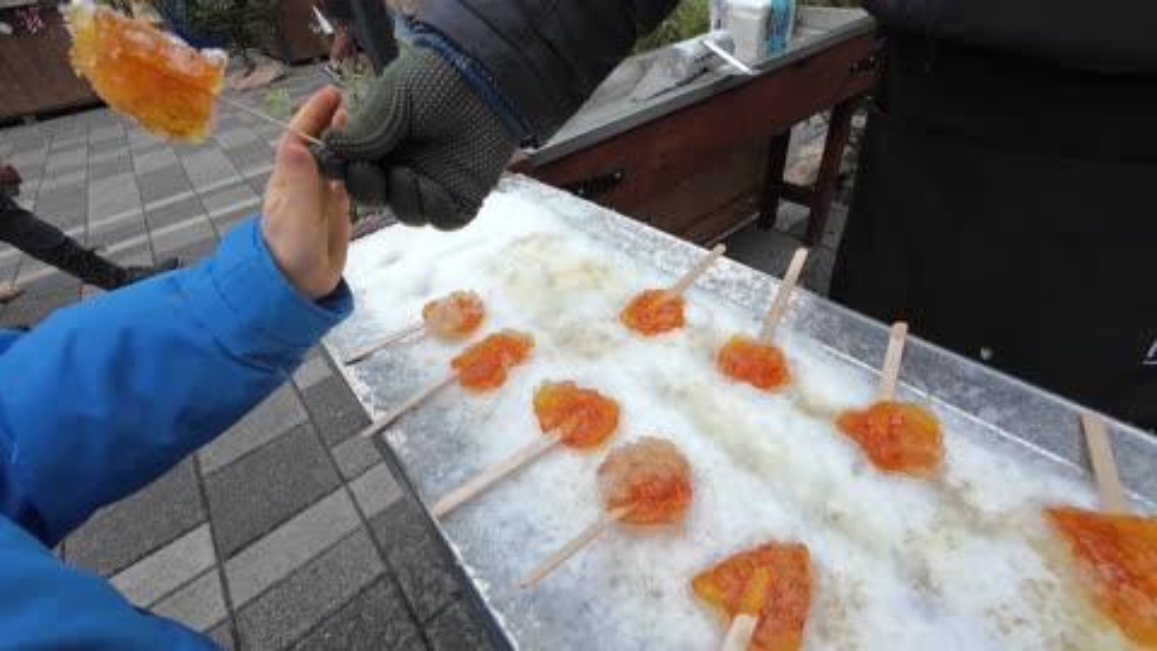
[request] For my lab report, what is the width of the grey and black work glove? No need to be exact.
[reply] 11 cm.
[request] Roughly how far is the wooden stick located at (497,473) from the grey and black work glove located at (423,143) in the actual scene? No need to be exact.
[reply] 23 cm.
[request] What's the grasp width for the wooden stick located at (497,473)? No need to be exact.
[reply] 1 cm.
[request] Need depth of the grey and black work glove from the camera. No need to be exact.
[reply] 51 cm.
[request] Tell me the distance between the camera and the wooden table. No need to be exact.
[reply] 104 cm.
